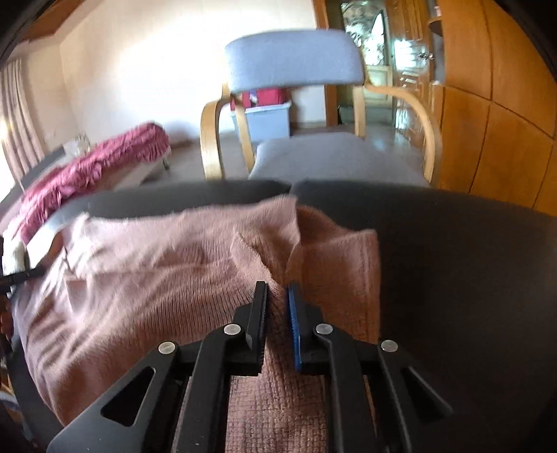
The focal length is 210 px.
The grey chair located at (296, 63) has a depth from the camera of 21 inches.
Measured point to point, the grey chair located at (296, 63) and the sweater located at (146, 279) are 28 inches apart.
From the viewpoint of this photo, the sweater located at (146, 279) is 5 inches away.
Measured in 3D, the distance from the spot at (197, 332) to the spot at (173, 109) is 107 inches.
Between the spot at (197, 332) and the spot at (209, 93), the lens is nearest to the spot at (197, 332).
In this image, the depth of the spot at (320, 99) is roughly 76 inches.
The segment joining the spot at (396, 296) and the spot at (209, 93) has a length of 99 inches.
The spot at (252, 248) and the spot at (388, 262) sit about 5 inches from each other.
